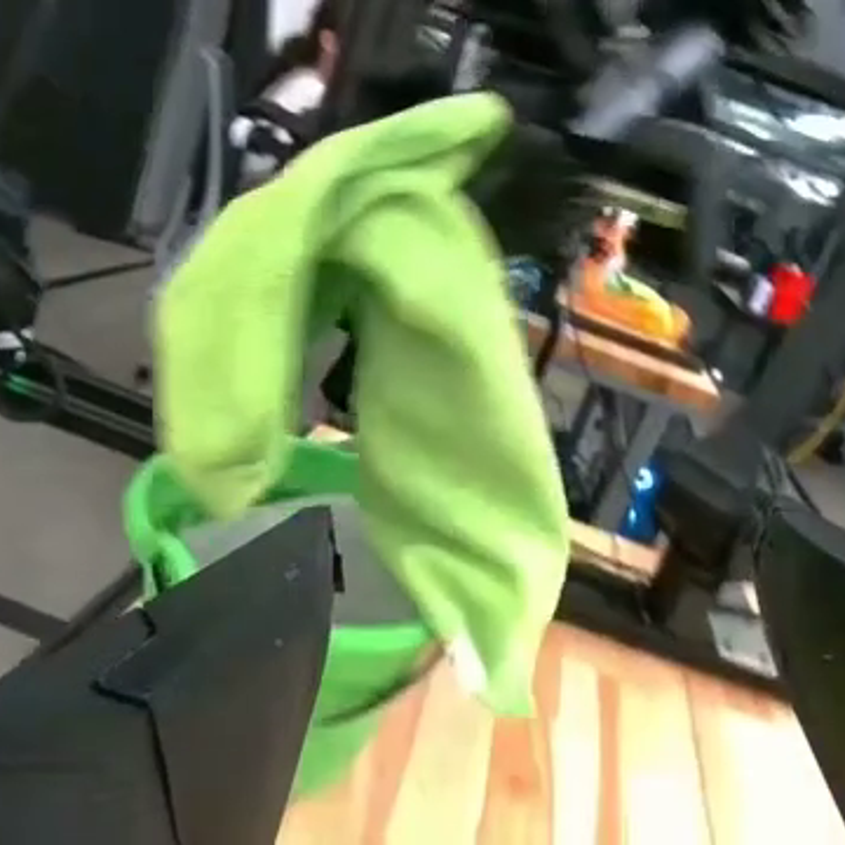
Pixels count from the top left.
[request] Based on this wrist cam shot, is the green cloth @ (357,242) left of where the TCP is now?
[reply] Yep
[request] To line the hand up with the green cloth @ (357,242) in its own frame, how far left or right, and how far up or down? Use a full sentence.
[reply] The in-plane displacement from the gripper axis to the green cloth @ (357,242) amounts to 5.5 centimeters to the left and 2.0 centimeters up.
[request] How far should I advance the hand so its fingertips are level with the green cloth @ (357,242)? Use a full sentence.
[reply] Only counting the approach direction, the green cloth @ (357,242) is forward of the fingertip plane by 16.4 centimeters.
